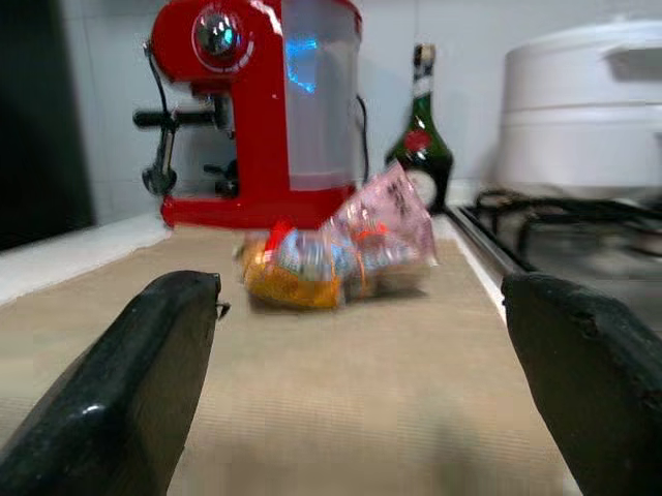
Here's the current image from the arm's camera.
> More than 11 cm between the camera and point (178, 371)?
Nope.
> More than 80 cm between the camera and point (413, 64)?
Nope.
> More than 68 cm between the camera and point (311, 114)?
Nope.
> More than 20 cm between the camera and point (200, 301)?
Nope.
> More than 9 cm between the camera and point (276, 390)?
Yep.
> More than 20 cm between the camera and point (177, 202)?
Yep.
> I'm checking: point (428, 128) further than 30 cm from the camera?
Yep.
